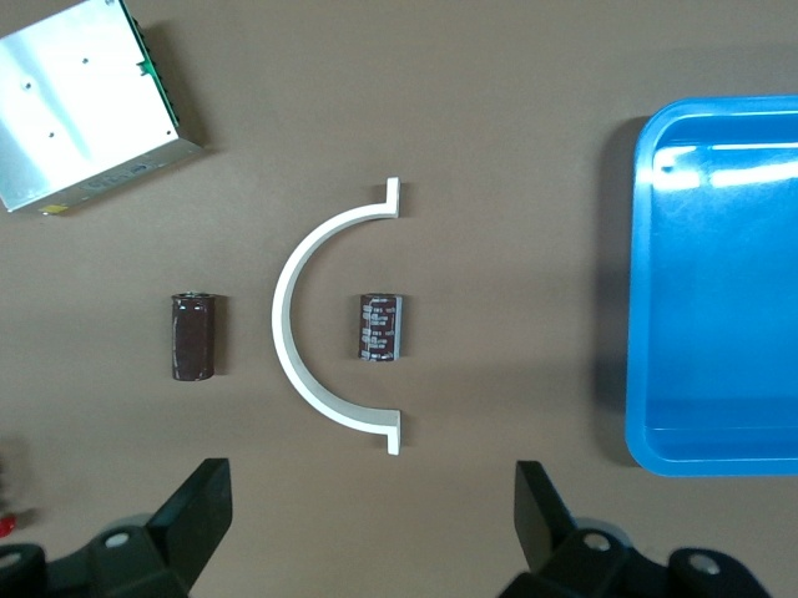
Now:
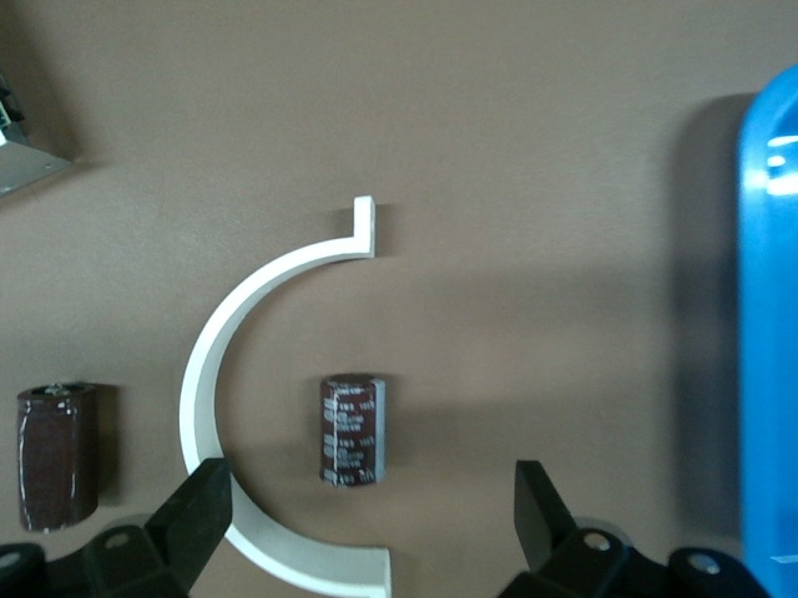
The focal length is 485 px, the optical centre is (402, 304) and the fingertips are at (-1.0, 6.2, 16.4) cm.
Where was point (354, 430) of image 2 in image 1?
[381, 325]
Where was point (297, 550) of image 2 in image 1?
[341, 405]
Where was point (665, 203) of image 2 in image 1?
[592, 189]
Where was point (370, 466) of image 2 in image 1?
[391, 349]
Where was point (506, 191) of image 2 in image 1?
[487, 176]
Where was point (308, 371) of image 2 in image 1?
[352, 291]
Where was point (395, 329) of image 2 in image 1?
[410, 265]
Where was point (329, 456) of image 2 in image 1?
[365, 341]
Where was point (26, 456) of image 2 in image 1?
[177, 334]
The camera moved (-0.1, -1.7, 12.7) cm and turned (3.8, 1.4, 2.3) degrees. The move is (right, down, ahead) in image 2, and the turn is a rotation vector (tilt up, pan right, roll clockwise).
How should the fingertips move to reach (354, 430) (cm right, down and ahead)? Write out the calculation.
Match in image 1: (381, 325)
Lens distortion: small
Without the rotation = (381, 325) rotated by (-3.8, -1.4, -2.3) degrees = (370, 358)
Parallax in y = 358 - 430 = -72 px
Pixels from centre = 358 - 304 = 54 px
Depth = (focal length * move down - pixels from centre * move ahead) / parallax = (485 * (-1.7) - 54 * 12.7) / (-72) = (-824.5 - 685.8) / (-72) = -1510.3 / (-72) = 21.0 cm
Right of the camera = (x - centre x) * depth / focal length = (354 - 402) * 21.0 / 485 = -2.1 cm
Down from the camera = (y - centre y) * depth / focal length = (430 - 304) * 21.0 / 485 = 5.5 cm
From the fingertips = (right, down, depth) - fingertips = (-2.1, 5.5, 21.0) - (-1.0, 6.2, 16.4) = (-1.1, -0.7, 4.6) cm
If I closed now, would that point be between the fingertips? no
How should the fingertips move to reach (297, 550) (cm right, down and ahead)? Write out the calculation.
Match in image 1: (341, 405)
Lens distortion: small
Without the rotation = (341, 405) rotated by (-3.8, -1.4, -2.3) degrees = (333, 442)
Parallax in y = 442 - 550 = -108 px
Pixels from centre = 442 - 304 = 138 px
Depth = (focal length * move down - pixels from centre * move ahead) / parallax = (485 * (-1.7) - 138 * 12.7) / (-108) = (-824.5 - 1752.6) / (-108) = -2577.1 / (-108) = 23.9 cm
Right of the camera = (x - centre x) * depth / focal length = (297 - 402) * 23.9 / 485 = -5.2 cm
Down from the camera = (y - centre y) * depth / focal length = (550 - 304) * 23.9 / 485 = 12.1 cm
From the fingertips = (right, down, depth) - fingertips = (-5.2, 12.1, 23.9) - (-1.0, 6.2, 16.4) = (-4.2, 5.9, 7.5) cm
If I closed now, would that point be between the fingertips? no
